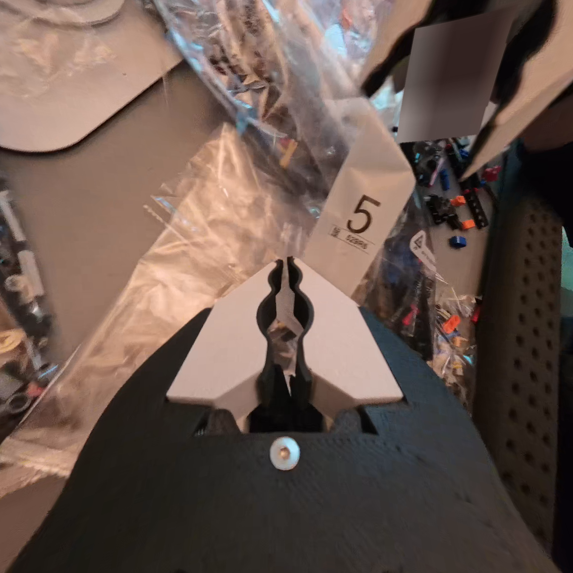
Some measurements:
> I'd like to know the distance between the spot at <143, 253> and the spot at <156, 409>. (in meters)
Roughly 0.107 m in a straight line.
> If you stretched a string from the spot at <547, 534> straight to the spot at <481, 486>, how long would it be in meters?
0.246 m
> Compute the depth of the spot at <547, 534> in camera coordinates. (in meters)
The spot at <547, 534> sits about 0.177 m away.
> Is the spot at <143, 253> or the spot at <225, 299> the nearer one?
The spot at <225, 299> is closer to the camera.
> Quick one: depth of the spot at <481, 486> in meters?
That's 0.048 m.
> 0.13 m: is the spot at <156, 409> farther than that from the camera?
No.
